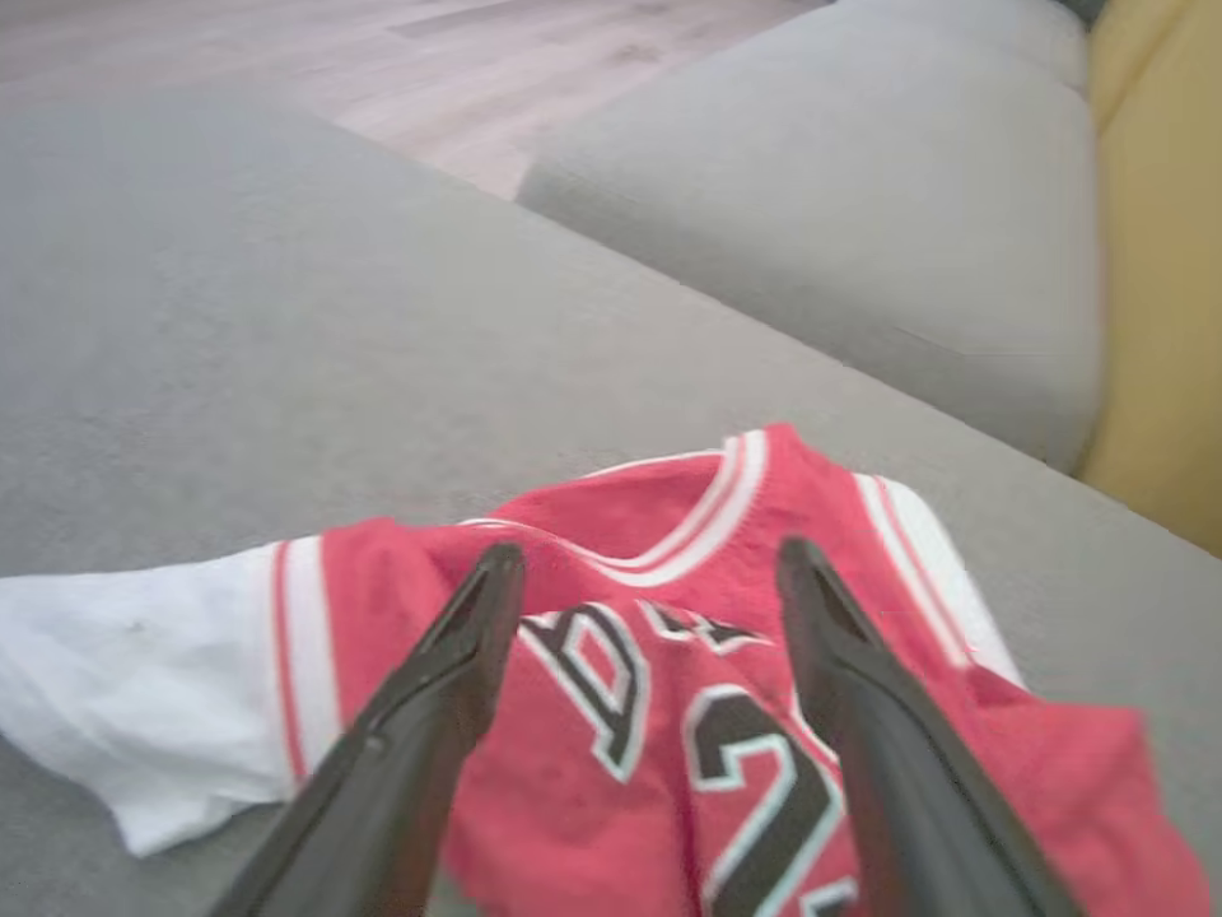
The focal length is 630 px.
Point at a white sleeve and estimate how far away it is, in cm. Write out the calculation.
Pixel: (110, 664)
Opposite edges: (86, 574), (118, 826)
Size in pixels = √((118 - 86)² + (826 - 574)²) = 254 px
Actual size ≈ 7.8 cm
Depth = focal length · actual size / size in pixels = 630 · 7.8 / 254 = 19.3 cm
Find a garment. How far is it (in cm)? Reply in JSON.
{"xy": [177, 679], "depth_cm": 17.8}
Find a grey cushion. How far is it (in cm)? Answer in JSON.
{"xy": [206, 339], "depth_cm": 28.1}
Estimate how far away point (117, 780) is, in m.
0.175
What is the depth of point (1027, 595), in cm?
28.4
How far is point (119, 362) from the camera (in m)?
0.265
